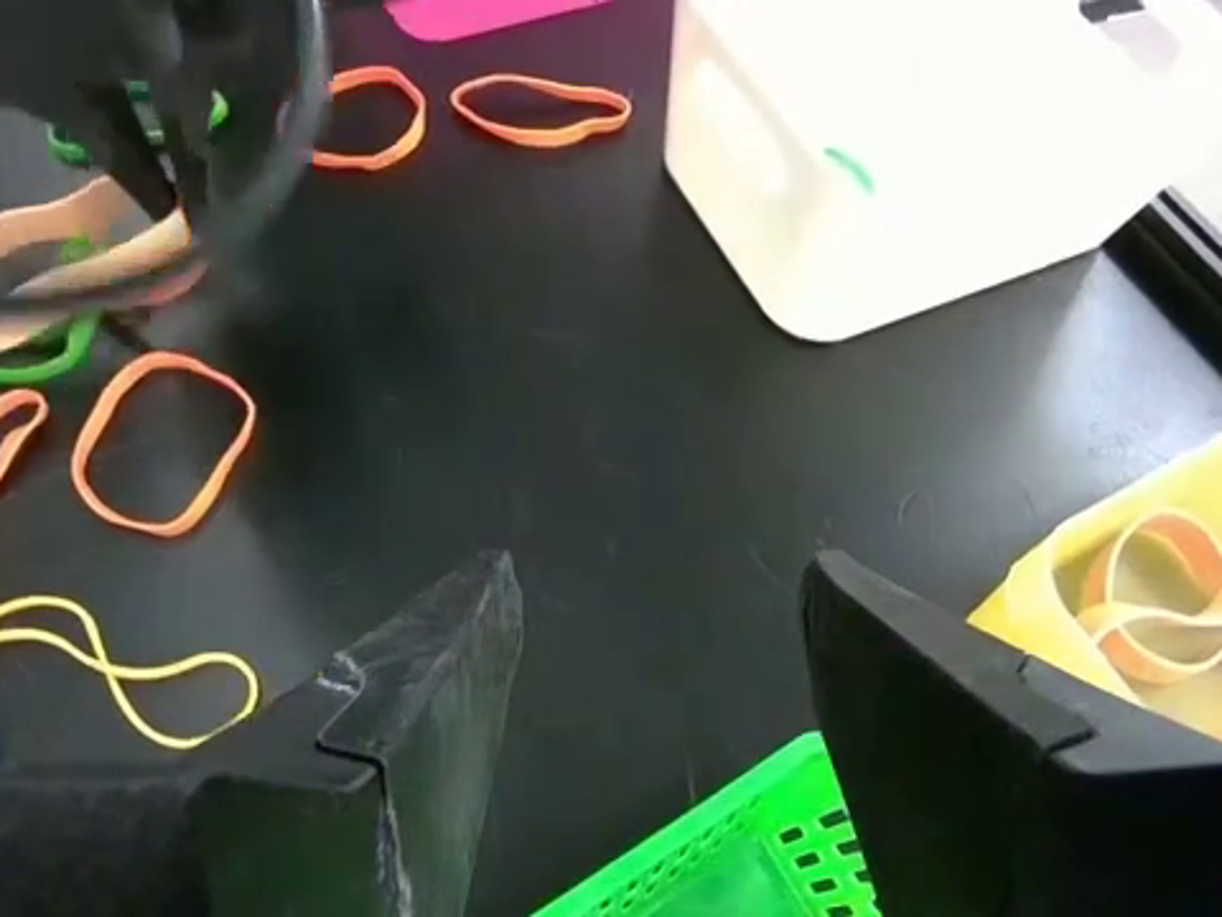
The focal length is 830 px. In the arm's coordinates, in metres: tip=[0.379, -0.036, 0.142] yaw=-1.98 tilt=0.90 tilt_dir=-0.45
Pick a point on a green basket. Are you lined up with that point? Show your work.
Green basket: at (759, 857)
Going straight down, the gripper lands at: (601, 779)
Error right in the picture ≈ 0.043 m
Error up in the picture ≈ -0.019 m
Picture right, in the arm's axes = (cos(yaw), sin(yaw)) = (cos(-1.98), sin(-1.98)) = (-0.398, -0.917)
Picture up, in the arm's axes = (-sin(yaw), cos(yaw)) = (0.917, -0.398)
Move = error right × picture right + error up × picture up = 0.043 × (-0.398, -0.917) + (-0.019) × (0.917, -0.398) = (-0.035, -0.032) m
Goal = tip + move = (0.379, -0.036) + (-0.035, -0.032) = (0.344, -0.068) m
Distance to move = √((-0.035)² + (-0.032)²) = 0.047 m
Lined up (within 0.02 m)? 0.047 ≥ 0.02, so no
